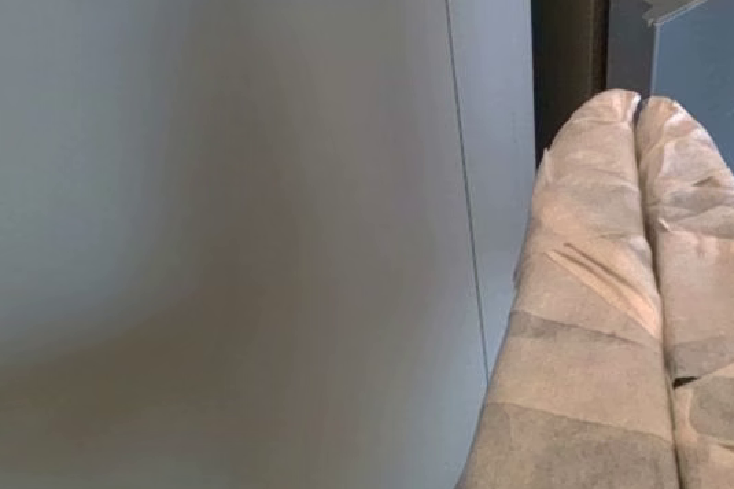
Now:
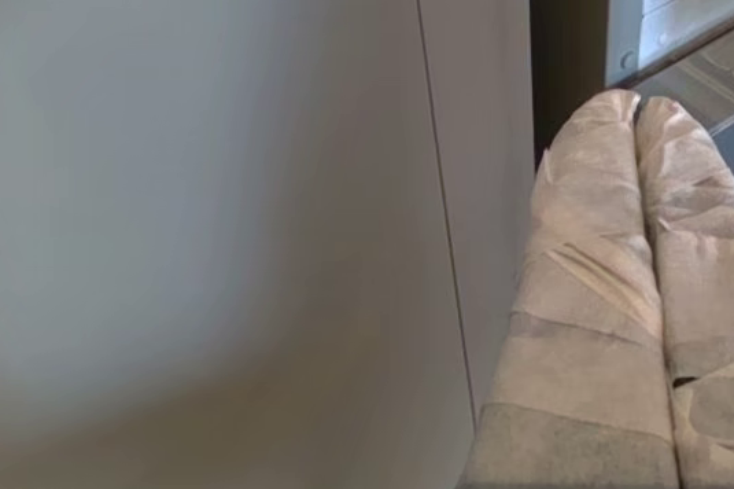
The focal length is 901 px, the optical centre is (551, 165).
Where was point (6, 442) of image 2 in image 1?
[93, 242]
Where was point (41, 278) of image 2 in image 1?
[129, 92]
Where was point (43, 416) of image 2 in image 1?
[123, 223]
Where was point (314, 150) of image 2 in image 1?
[347, 7]
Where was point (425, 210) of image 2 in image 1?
[438, 78]
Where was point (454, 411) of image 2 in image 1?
[461, 283]
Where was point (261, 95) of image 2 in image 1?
out of view
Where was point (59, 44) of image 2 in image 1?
out of view
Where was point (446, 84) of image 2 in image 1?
out of view
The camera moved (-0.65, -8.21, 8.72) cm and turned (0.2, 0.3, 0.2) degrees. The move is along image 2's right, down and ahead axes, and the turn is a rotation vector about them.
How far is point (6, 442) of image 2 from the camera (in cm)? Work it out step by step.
Match in image 1: (93, 242)
Lens distortion: small
Corrected for the turn = (93, 242) rotated by (-0.2, -0.3, -0.2) degrees = (87, 247)
Shift in y = 247 - 442 = -195 px
Pixels from centre = 247 - 165 = 82 px
Depth = (focal length × move down - pixels from centre × move ahead) / shift = (901 × (-8.21) - 82 × 8.72) / (-195) = (-7397.21 - 715.04) / (-195) = -8112.25 / (-195) = 41.6 cm
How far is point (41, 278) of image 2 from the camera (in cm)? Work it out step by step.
Match in image 1: (129, 92)
Lens distortion: small
Corrected for the turn = (129, 92) rotated by (-0.2, -0.3, -0.2) degrees = (123, 96)
Shift in y = 96 - 278 = -182 px
Pixels from centre = 96 - 165 = -69 px
Depth = (focal length × move down - pixels from centre × move ahead) / shift = (901 × (-8.21) - (-69) × 8.72) / (-182) = (-7397.21 - (-601.68)) / (-182) = -6795.53 / (-182) = 37.3 cm
